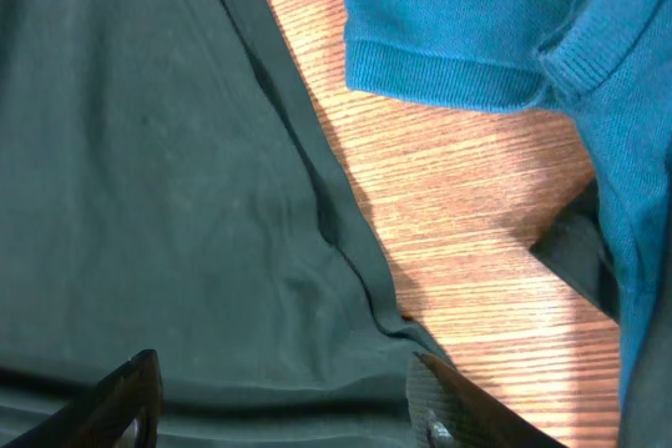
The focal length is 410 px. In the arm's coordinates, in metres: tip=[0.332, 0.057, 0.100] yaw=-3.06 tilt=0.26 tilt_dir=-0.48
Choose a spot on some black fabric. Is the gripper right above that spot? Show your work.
Black fabric: at (658, 418)
Where the gripper would land: (343, 229)
Error right in the picture ≈ 0.138 m
Error up in the picture ≈ -0.065 m
Picture right, in the arm's axes = (cos(yaw), sin(yaw)) = (cos(-3.06), sin(-3.06)) = (-0.997, -0.082)
Picture up, in the arm's axes = (-sin(yaw), cos(yaw)) = (0.082, -0.997)
Move = error right × picture right + error up × picture up = 0.138 × (-0.997, -0.082) + (-0.065) × (0.082, -0.997) = (-0.143, 0.053) m
New position = tip + move = (0.332, 0.057) + (-0.143, 0.053) = (0.189, 0.110) m
Length of the move = √((-0.143)² + 0.053²) = 0.153 m
Lined up (within 0.02 m)? 0.153 ≥ 0.02, so no
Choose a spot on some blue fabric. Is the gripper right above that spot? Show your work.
Blue fabric: at (589, 59)
Where the gripper would land: (343, 229)
Error right in the picture ≈ 0.075 m
Error up in the picture ≈ 0.073 m
Picture right, in the arm's axes = (cos(yaw), sin(yaw)) = (cos(-3.06), sin(-3.06)) = (-0.997, -0.082)
Picture up, in the arm's axes = (-sin(yaw), cos(yaw)) = (0.082, -0.997)
Move = error right × picture right + error up × picture up = 0.075 × (-0.997, -0.082) + 0.073 × (0.082, -0.997) = (-0.069, -0.079) m
New position = tip + move = (0.332, 0.057) + (-0.069, -0.079) = (0.263, -0.022) m
Length of the move = √((-0.069)² + (-0.079)²) = 0.105 m
Lined up (within 0.02 m)? 0.105 ≥ 0.02, so no
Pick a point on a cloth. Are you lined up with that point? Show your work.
Cloth: at (131, 219)
Where the gripper would land: (343, 229)
Error right in the picture ≈ -0.119 m
Error up in the picture ≈ -0.003 m
Picture right, in the arm's axes = (cos(yaw), sin(yaw)) = (cos(-3.06), sin(-3.06)) = (-0.997, -0.082)
Picture up, in the arm's axes = (-sin(yaw), cos(yaw)) = (0.082, -0.997)
Move = error right × picture right + error up × picture up = -0.119 × (-0.997, -0.082) + (-0.003) × (0.082, -0.997) = (0.118, 0.013) m
New position = tip + move = (0.332, 0.057) + (0.118, 0.013) = (0.450, 0.070) m
Length of the move = √(0.118² + 0.013²) = 0.119 m
Lined up (within 0.02 m)? 0.119 ≥ 0.02, so no
